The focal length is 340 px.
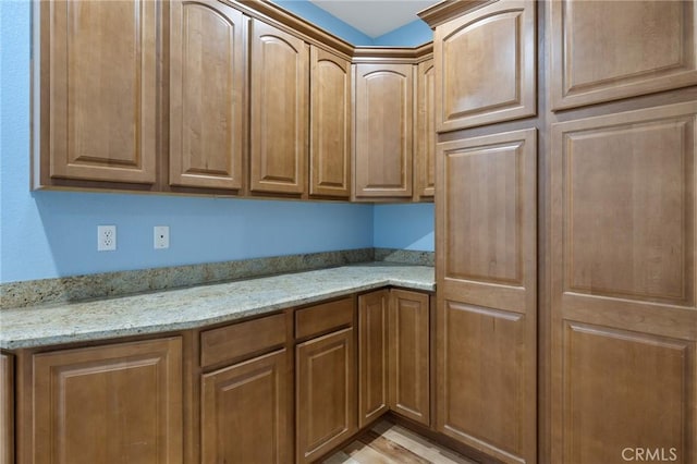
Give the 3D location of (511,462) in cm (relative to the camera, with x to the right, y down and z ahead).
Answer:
(80, 113, 169)

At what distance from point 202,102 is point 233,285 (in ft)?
3.08

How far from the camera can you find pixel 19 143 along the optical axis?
1409 millimetres

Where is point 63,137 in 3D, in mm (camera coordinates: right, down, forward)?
(-1057, -350, 1280)

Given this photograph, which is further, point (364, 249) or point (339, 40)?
point (364, 249)

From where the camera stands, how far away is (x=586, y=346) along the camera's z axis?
1.47 m

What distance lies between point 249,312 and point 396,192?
139 cm

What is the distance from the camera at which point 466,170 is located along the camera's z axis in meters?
1.81

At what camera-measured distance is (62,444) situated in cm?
112

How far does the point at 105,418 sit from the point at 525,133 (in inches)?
79.9

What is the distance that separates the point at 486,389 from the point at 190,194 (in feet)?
5.80

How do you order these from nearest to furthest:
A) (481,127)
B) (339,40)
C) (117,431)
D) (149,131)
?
(117,431) < (149,131) < (481,127) < (339,40)

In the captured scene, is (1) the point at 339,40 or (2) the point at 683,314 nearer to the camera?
(2) the point at 683,314

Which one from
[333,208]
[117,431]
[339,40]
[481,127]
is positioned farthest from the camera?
[333,208]

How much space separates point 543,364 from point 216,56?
2135 millimetres

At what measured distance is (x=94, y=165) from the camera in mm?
1349

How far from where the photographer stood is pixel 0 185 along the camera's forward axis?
1.38 meters

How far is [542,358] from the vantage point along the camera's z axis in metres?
1.60

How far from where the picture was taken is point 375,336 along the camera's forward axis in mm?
2061

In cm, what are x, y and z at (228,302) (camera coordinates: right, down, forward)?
(-53, 31, 151)

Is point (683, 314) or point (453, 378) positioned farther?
point (453, 378)

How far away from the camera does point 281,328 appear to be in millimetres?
1580

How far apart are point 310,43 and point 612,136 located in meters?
1.68
